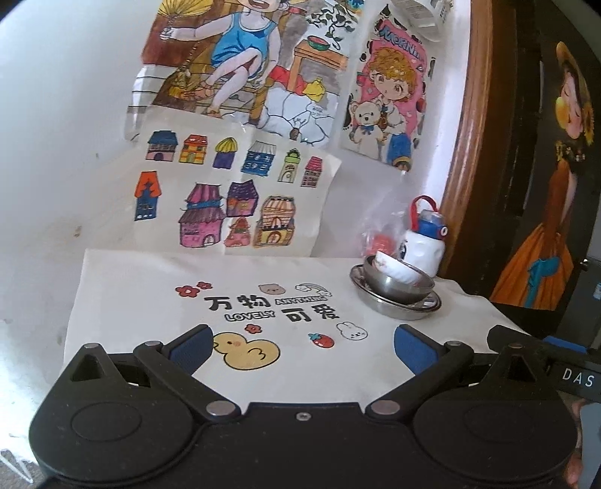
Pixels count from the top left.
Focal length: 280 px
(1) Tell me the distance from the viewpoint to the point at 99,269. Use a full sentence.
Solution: In camera coordinates, the point at 99,269 has a depth of 31.8 centimetres.
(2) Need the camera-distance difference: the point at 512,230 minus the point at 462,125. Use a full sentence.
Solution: Depth-wise, the point at 512,230 exceeds the point at 462,125 by 15.5 centimetres.
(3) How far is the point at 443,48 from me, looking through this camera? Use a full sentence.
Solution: The depth of the point at 443,48 is 56.1 centimetres.
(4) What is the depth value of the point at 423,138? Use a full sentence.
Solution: The z-distance from the camera to the point at 423,138 is 65.8 centimetres.
